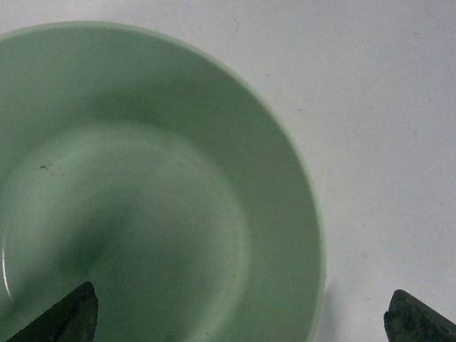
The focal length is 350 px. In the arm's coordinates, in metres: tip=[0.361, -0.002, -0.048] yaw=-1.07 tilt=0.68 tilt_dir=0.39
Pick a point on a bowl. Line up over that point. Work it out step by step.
Bowl: pixel (117, 210)
Where the gripper would land: (229, 290)
Offset right in the image ≈ -0.042 m
Offset up in the image ≈ 0.028 m
Image right, in the arm's axes = (cos(yaw), sin(yaw)) = (cos(-1.07), sin(-1.07)) = (0.480, -0.877)
Image up, in the arm's axes = (-sin(yaw), cos(yaw)) = (0.877, 0.480)
Move = offset right × image right + offset up × image up = -0.042 × (0.480, -0.877) + 0.028 × (0.877, 0.480) = (0.004, 0.050) m
Target = tip + move = (0.361, -0.002) + (0.004, 0.050) = (0.365, 0.048) m
Length of the move = √(0.004² + 0.050²) = 0.050 m
Lined up before the move (within 0.02 m)? 0.050 ≥ 0.02, so no
